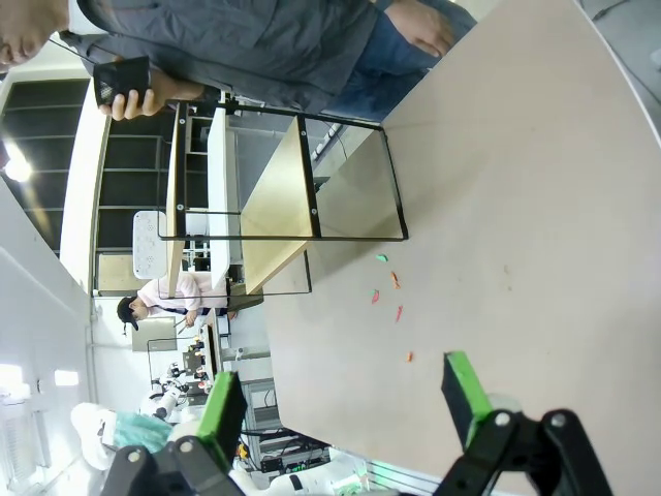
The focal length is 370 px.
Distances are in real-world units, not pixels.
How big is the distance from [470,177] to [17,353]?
3667 mm

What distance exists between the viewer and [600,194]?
0.947ft

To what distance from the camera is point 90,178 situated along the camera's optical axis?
4656 millimetres

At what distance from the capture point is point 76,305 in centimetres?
435.5

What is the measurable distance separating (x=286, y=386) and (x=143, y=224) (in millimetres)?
672

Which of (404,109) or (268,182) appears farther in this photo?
(268,182)

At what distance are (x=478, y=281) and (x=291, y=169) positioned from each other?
31.7 cm

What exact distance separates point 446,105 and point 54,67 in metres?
6.284

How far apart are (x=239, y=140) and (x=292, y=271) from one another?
4.836 feet

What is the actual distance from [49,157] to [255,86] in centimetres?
553.6

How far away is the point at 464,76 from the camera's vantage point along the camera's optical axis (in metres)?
0.441

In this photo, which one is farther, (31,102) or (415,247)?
(31,102)

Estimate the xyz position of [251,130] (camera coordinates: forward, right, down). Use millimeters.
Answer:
(2239, -506, -792)

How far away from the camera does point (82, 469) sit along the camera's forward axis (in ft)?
10.594

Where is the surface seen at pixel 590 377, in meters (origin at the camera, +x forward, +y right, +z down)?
(0.294, 0.260, 0.123)

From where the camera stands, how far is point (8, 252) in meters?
2.437

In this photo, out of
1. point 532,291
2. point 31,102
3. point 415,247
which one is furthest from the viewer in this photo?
point 31,102

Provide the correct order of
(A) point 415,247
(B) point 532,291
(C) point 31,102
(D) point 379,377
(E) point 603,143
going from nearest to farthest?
(E) point 603,143 → (B) point 532,291 → (A) point 415,247 → (D) point 379,377 → (C) point 31,102

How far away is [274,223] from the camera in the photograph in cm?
63.9

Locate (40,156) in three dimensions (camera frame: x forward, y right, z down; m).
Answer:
(4.188, -4.326, -1.471)

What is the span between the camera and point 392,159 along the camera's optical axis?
59.6 cm

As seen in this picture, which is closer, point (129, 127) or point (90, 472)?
point (90, 472)

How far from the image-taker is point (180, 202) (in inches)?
16.73
